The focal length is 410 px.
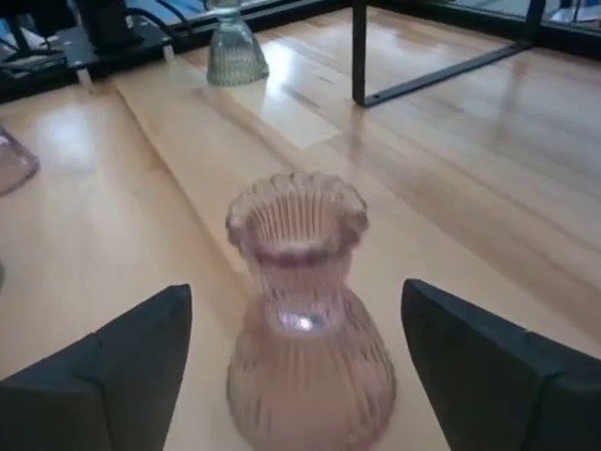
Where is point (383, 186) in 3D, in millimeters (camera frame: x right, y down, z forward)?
(54, -26, 275)

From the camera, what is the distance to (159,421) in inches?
3.15

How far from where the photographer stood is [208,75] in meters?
0.432

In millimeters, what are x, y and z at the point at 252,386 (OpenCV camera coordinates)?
(-21, 69, 172)

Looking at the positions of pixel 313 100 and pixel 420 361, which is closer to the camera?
pixel 420 361

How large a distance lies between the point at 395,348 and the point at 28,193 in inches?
11.32

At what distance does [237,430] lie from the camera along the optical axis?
15.9 centimetres

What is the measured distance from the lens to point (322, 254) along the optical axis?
117mm

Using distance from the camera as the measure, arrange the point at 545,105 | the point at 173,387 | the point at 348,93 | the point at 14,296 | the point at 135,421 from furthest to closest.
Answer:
1. the point at 348,93
2. the point at 545,105
3. the point at 14,296
4. the point at 173,387
5. the point at 135,421

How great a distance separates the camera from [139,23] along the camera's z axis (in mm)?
525

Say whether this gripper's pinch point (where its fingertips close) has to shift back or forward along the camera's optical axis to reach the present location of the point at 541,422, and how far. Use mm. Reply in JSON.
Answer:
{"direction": "back", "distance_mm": 45}

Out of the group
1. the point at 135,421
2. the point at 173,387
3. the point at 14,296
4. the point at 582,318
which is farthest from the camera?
the point at 14,296

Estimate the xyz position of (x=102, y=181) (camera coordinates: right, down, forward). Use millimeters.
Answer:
(-153, -34, 300)

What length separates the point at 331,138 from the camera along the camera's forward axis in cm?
32.4

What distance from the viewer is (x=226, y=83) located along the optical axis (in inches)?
16.49

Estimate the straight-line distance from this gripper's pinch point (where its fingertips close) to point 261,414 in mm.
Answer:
80

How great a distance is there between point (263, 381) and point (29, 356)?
0.118 m

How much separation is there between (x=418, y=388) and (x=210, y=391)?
0.285 feet

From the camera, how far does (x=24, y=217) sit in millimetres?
272

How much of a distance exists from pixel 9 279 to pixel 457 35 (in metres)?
0.499

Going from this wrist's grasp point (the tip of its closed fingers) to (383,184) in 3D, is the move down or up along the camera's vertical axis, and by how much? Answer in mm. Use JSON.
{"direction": "up", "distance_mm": 46}

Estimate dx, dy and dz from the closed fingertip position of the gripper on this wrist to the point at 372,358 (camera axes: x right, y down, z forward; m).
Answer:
(0.029, 0.035, 0.059)

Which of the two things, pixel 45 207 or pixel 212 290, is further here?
pixel 45 207

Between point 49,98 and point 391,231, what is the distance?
0.423m

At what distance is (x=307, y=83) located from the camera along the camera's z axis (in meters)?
0.408

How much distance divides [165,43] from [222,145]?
0.831 feet

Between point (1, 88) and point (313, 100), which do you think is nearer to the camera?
point (313, 100)
